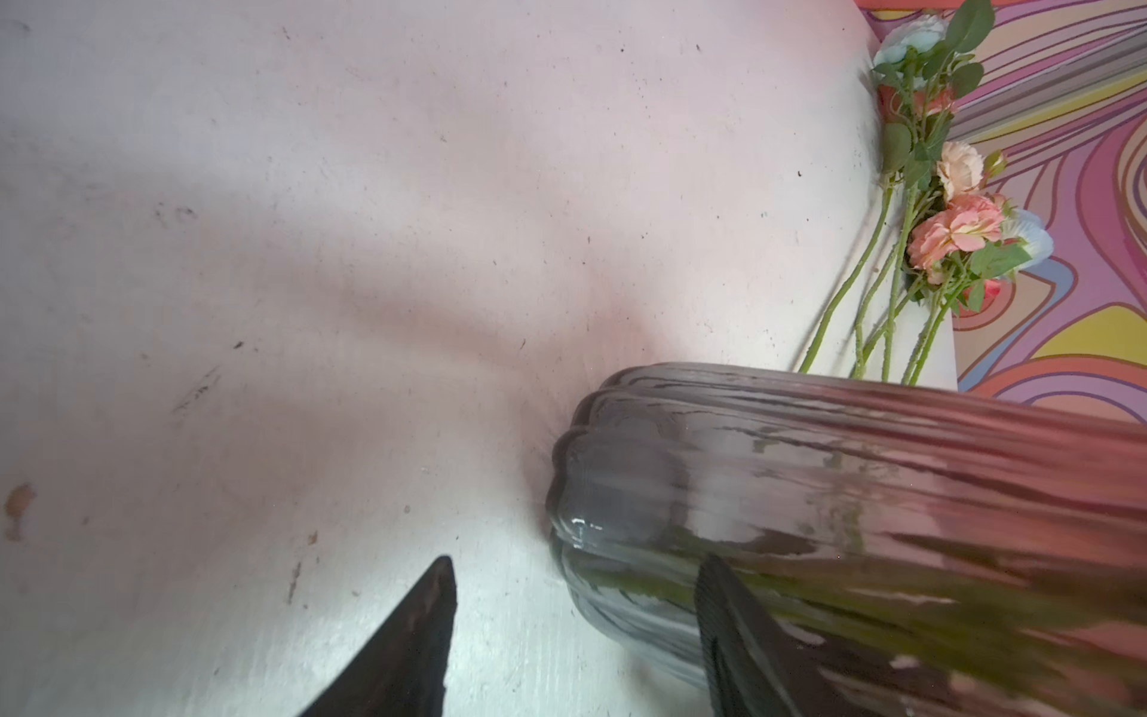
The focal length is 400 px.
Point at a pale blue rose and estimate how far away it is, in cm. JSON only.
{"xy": [1021, 227], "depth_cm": 46.6}
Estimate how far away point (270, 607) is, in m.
0.109
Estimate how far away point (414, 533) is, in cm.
13.2
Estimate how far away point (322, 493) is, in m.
0.118
